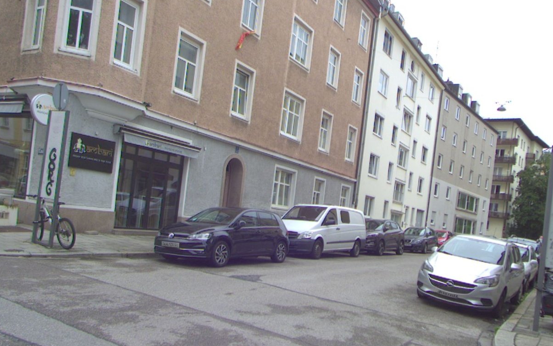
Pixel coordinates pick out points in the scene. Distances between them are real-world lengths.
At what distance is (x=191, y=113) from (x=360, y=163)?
585 inches

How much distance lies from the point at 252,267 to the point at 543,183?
216ft

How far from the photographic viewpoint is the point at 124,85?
13601mm

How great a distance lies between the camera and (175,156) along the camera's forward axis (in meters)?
16.8

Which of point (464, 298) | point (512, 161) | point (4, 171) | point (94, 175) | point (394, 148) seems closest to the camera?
point (464, 298)

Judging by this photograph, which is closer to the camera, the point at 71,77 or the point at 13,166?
the point at 71,77

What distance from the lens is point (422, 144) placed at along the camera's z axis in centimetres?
3929

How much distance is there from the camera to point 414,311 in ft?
26.1

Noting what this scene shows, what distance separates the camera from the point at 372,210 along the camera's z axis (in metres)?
31.3

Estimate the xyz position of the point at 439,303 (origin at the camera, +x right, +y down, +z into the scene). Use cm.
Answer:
(331, 255, 883)

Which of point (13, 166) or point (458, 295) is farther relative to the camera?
point (13, 166)

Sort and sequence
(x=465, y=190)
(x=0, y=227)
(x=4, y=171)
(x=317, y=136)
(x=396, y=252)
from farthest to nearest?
(x=465, y=190) > (x=317, y=136) > (x=396, y=252) > (x=4, y=171) > (x=0, y=227)

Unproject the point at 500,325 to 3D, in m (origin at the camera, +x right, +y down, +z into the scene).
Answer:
(4.15, 2.69, 7.91)

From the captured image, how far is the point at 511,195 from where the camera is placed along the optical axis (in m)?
66.8

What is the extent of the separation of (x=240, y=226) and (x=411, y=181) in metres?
29.6

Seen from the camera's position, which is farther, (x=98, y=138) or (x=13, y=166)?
(x=13, y=166)

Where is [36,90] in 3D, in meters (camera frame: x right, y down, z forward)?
(-6.45, -2.10, 12.89)

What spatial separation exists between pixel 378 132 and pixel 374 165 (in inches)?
86.8

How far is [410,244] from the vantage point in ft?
83.6

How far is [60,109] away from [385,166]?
2542 centimetres

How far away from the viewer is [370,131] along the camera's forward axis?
29.7m

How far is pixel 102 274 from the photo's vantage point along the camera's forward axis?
26.8ft

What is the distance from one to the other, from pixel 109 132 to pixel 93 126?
0.54m
